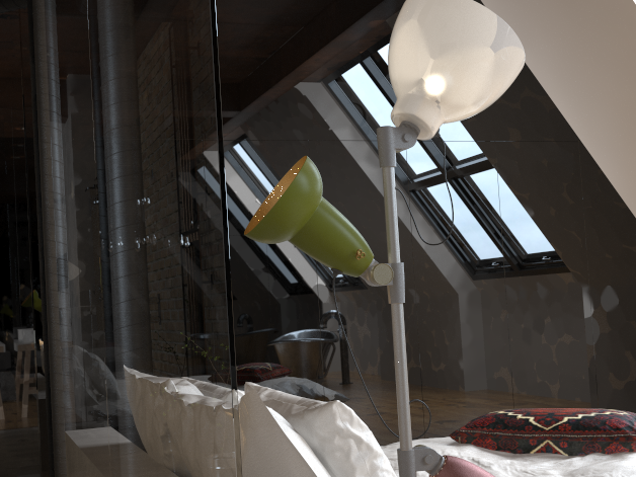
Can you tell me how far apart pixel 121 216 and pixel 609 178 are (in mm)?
4724

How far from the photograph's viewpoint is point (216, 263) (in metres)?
1.47

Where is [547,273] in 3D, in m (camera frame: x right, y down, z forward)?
(1.53, 0.24, 6.08)

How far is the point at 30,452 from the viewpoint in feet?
15.7

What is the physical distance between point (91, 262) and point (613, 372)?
4.37 meters

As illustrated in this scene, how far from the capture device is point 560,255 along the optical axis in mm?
6125

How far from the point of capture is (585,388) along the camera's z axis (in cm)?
611

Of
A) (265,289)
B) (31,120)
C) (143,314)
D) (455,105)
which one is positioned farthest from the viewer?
(265,289)

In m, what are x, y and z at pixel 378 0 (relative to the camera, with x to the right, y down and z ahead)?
(0.38, -1.51, 5.78)

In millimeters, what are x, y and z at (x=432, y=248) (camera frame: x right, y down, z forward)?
(733, 66, 5773)

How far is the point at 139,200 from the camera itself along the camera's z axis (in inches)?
82.1

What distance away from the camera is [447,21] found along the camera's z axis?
64.8 inches

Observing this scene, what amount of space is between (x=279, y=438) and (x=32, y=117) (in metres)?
3.49

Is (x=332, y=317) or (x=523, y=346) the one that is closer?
(x=332, y=317)

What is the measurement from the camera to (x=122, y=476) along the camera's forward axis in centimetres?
248

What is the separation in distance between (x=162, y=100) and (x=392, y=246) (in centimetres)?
56

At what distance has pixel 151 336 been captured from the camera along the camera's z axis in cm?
201

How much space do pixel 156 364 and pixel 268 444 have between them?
12.2 inches

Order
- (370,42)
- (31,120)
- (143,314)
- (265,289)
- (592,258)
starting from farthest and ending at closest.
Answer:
(592,258)
(370,42)
(265,289)
(31,120)
(143,314)

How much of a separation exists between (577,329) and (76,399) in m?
3.77

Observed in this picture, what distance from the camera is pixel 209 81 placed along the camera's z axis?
1.47 m

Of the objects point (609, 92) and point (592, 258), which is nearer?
point (609, 92)
